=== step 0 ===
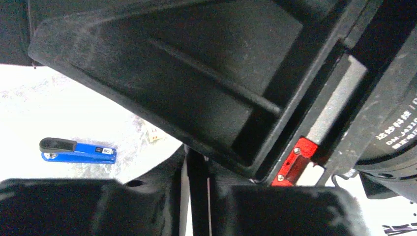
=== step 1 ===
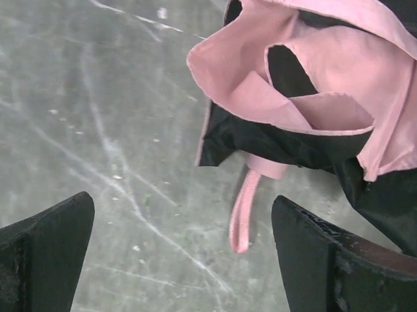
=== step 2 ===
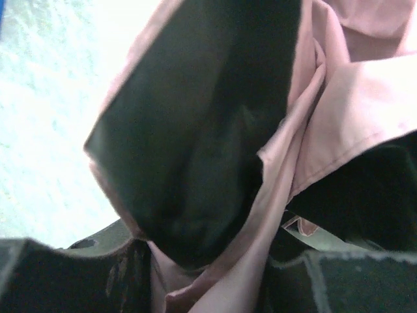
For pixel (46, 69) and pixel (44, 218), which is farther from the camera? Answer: pixel (44, 218)
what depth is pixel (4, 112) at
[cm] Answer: 32.0 cm
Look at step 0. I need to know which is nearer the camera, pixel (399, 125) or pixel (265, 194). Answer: pixel (265, 194)
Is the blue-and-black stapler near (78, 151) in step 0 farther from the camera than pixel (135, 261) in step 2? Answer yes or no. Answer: yes
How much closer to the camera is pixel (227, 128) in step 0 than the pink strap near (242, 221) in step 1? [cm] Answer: 19.7 cm
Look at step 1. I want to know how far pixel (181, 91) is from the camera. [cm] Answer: 26.8 cm
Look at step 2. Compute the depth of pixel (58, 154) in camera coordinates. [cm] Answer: 27.2 cm
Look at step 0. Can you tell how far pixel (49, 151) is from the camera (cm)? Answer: 43.3 cm
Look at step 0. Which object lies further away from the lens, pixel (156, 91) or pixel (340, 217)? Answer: pixel (156, 91)
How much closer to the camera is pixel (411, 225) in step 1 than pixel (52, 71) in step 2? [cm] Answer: 5.1 cm
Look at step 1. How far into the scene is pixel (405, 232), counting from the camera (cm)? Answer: 17.8 cm
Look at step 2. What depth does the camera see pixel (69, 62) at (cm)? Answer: 21.1 cm
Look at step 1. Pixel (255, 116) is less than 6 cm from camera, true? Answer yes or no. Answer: no
